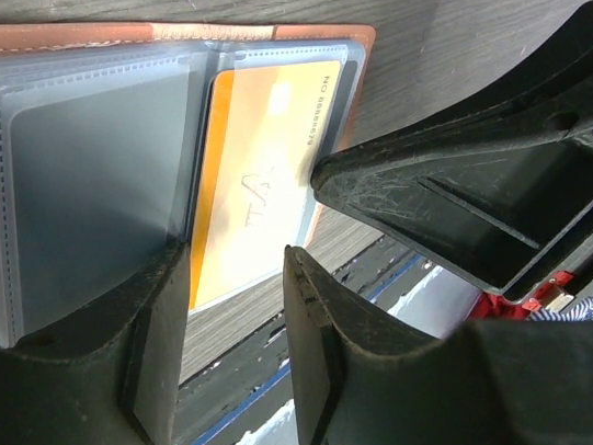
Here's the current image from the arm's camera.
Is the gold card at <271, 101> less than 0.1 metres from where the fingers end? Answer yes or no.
Yes
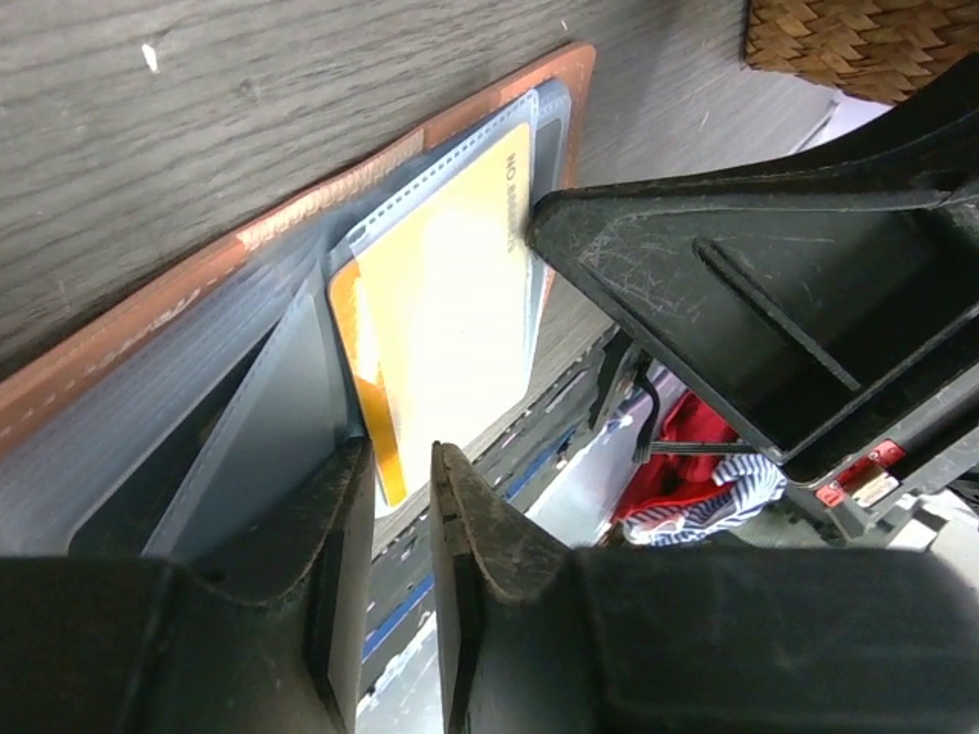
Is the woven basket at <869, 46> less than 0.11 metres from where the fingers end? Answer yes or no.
No
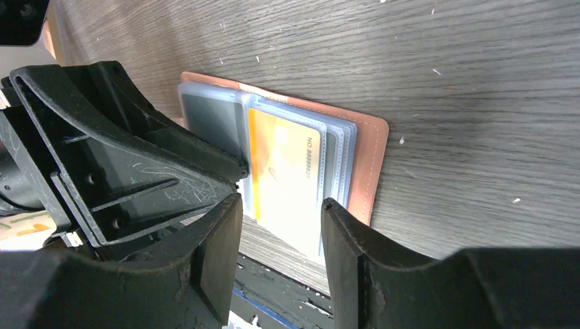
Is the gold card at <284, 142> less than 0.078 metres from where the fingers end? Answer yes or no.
Yes
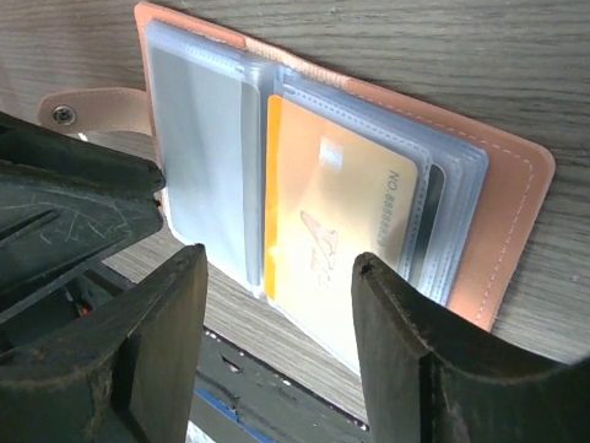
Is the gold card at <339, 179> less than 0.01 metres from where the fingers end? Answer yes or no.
No
